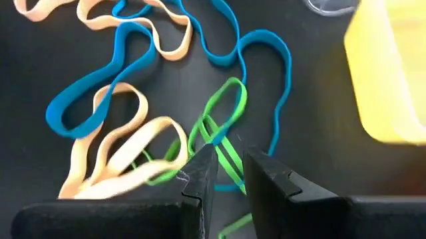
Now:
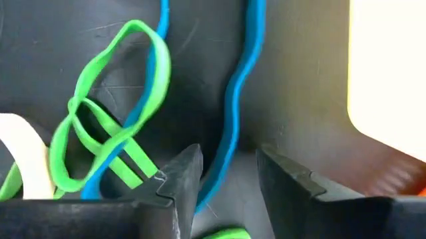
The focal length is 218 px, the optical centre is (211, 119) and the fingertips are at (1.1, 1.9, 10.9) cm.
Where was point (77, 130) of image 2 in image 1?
[203, 129]
